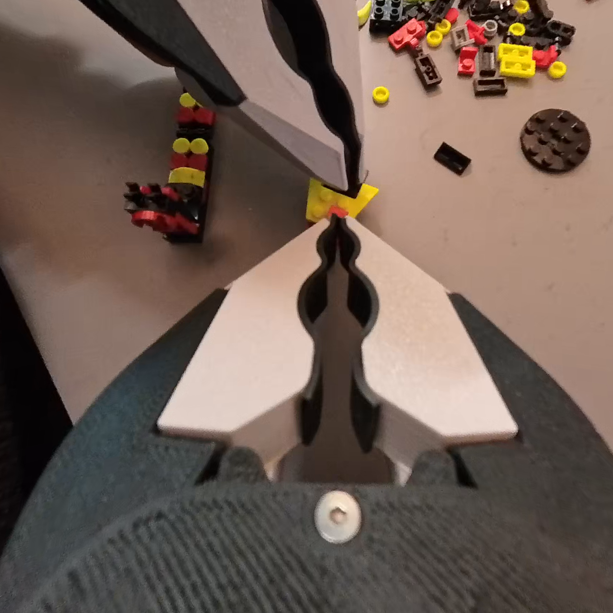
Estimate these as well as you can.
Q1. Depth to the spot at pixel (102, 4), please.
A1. About 80 millimeters

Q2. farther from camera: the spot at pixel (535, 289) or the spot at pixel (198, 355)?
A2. The spot at pixel (535, 289)

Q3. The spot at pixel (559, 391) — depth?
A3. About 70 millimeters

